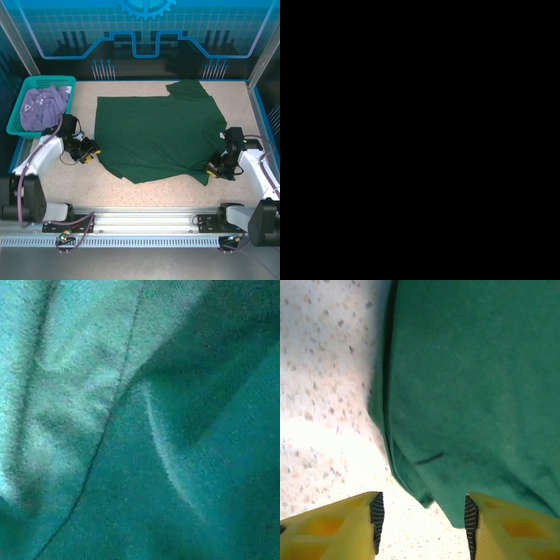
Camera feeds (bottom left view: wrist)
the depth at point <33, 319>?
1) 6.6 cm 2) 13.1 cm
2
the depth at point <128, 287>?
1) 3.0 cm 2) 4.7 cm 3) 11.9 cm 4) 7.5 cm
3
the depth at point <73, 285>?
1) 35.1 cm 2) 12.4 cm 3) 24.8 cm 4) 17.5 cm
2
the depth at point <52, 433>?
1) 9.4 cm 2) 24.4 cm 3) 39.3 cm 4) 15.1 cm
4
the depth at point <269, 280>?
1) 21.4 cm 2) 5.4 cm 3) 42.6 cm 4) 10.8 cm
4
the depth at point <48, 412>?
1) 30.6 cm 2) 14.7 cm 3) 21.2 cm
2
